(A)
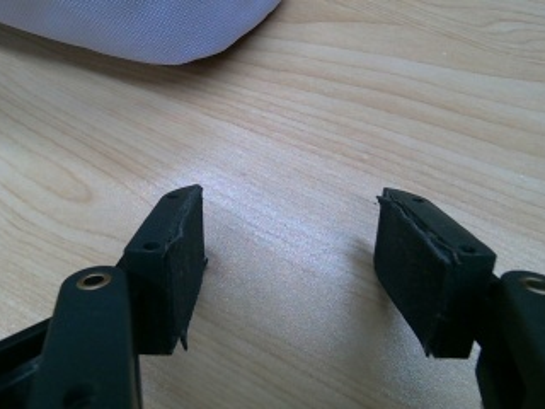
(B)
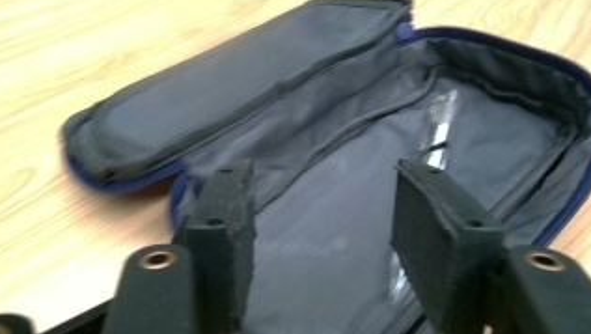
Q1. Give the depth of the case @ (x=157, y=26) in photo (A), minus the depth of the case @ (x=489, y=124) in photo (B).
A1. -121 millimeters

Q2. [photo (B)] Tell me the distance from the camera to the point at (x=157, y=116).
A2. approx. 212 millimeters

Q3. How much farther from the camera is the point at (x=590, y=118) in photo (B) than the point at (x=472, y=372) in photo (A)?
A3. 101 millimeters

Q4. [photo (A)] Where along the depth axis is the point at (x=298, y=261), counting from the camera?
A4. approx. 109 millimeters

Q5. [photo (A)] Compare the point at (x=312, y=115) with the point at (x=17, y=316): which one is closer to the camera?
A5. the point at (x=17, y=316)

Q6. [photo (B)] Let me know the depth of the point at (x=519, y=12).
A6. approx. 341 millimeters

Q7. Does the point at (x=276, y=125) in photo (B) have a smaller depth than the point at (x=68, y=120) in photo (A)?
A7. no

